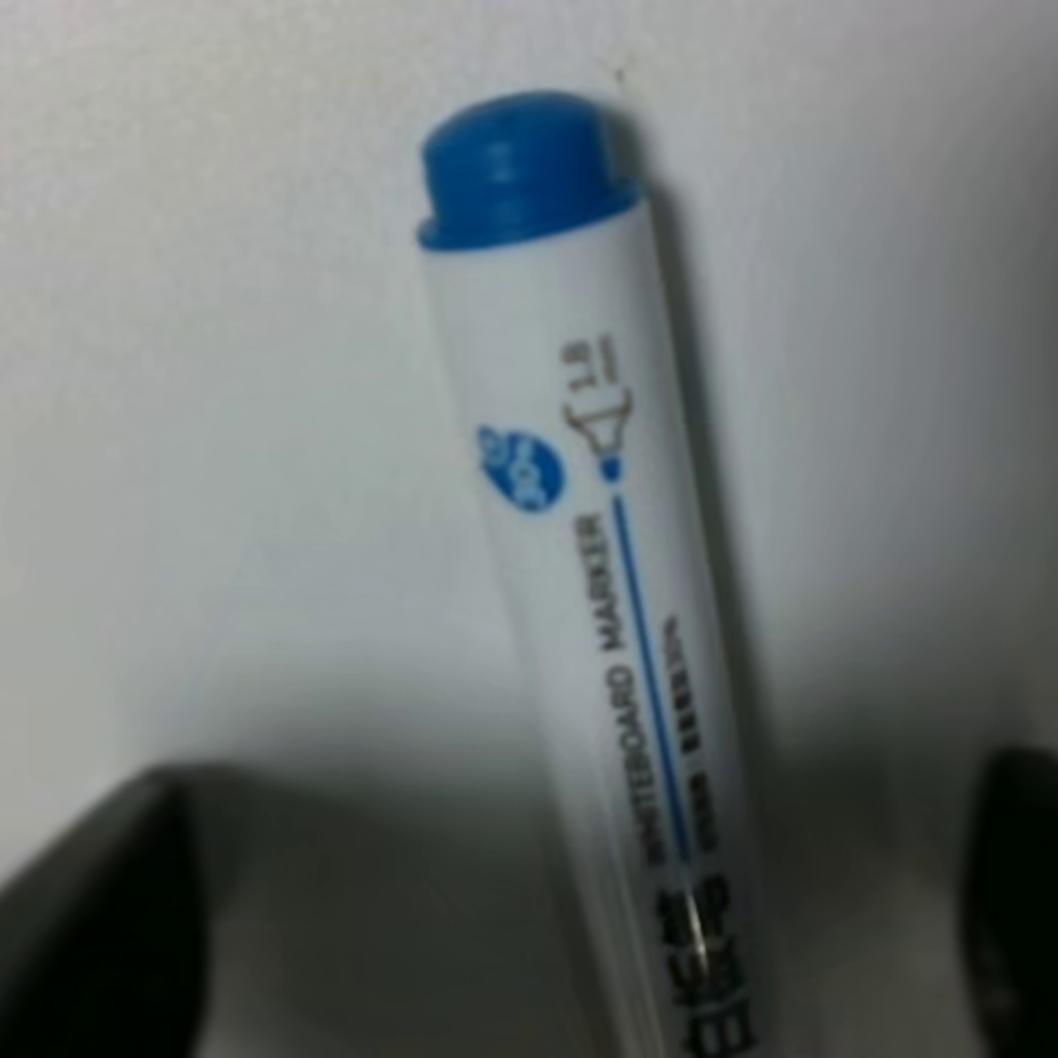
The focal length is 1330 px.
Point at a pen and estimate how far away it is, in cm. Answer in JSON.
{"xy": [620, 598], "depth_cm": 9.3}
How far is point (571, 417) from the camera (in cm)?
8.7
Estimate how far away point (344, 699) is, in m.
0.113
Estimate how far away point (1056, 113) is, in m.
0.095
